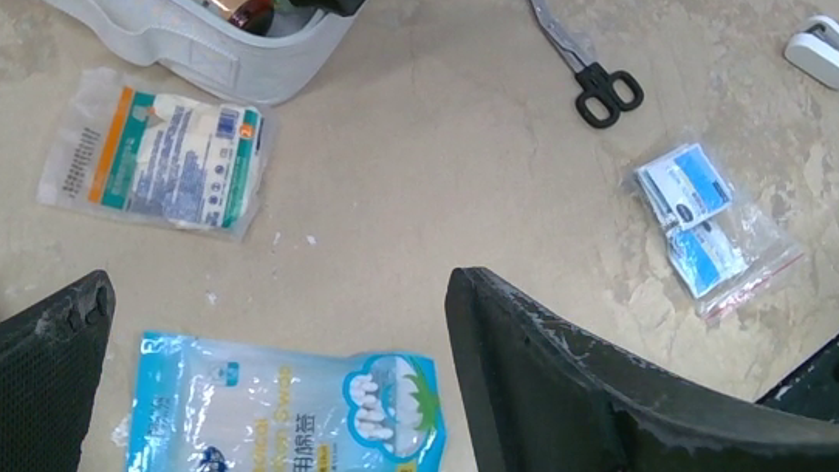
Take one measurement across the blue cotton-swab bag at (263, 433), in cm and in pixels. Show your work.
True size ≈ 17.5 cm
Opposite edges: (130, 423), (445, 448)
Apparent size = sqrt((445 - 130)^2 + (448 - 423)^2) = 316 px
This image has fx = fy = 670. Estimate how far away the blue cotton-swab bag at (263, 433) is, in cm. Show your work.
Distance = focal length * true size / apparent size = 670 * 17.5 / 316 = 37.1 cm
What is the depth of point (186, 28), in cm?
38.5
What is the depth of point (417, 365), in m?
0.40
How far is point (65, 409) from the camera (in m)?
0.12
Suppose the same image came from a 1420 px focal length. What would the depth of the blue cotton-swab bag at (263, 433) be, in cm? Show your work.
Distance = focal length * true size / apparent size = 1420 * 17.5 / 316 = 78.6 cm
